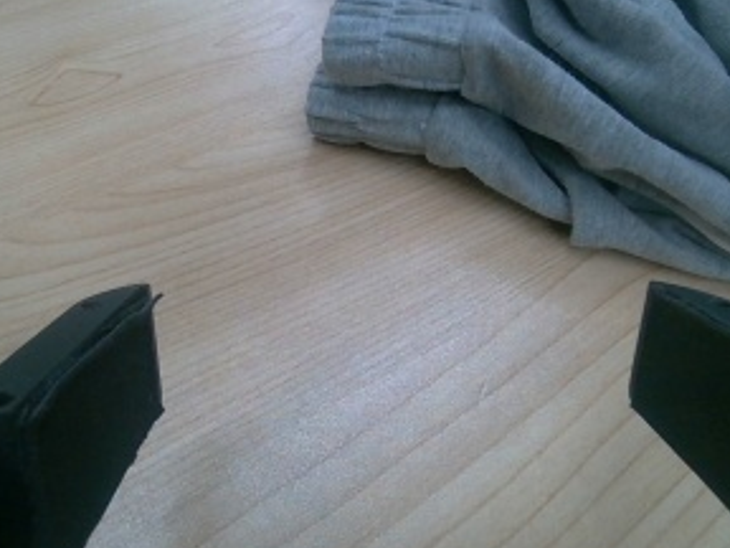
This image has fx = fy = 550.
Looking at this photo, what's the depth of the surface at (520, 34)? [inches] 6.8 inches.
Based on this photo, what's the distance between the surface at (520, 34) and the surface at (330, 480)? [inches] 5.6 inches.
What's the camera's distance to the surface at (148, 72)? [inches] 7.7 inches.
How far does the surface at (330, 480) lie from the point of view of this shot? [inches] 5.2 inches.
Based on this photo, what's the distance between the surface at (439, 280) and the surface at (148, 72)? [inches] 5.1 inches.
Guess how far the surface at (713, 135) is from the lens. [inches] 6.2 inches.
